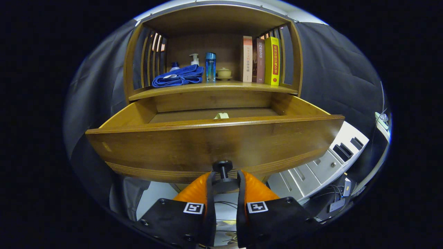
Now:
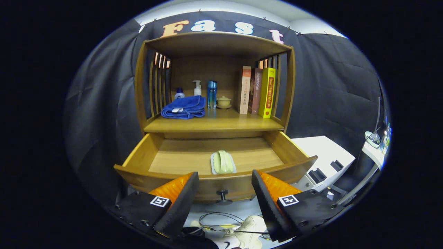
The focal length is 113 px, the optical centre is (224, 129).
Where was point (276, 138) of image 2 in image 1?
[289, 105]
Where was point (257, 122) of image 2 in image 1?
[264, 85]
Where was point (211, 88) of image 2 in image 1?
[210, 59]
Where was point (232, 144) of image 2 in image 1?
[235, 112]
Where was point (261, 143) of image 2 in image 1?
[270, 112]
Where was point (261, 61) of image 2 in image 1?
[262, 36]
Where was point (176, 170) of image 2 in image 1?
hidden
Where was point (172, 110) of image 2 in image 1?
[164, 77]
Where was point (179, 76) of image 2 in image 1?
[175, 52]
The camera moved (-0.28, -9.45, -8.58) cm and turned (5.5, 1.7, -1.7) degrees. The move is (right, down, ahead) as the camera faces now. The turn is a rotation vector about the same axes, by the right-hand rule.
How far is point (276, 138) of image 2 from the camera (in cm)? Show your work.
Match in image 1: (289, 105)
Lens distortion: too large to triangulate
Depth by eye ≈ 42.0 cm
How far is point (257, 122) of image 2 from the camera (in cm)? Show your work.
Match in image 1: (264, 85)
Lens distortion: too large to triangulate
Depth by eye ≈ 43.0 cm
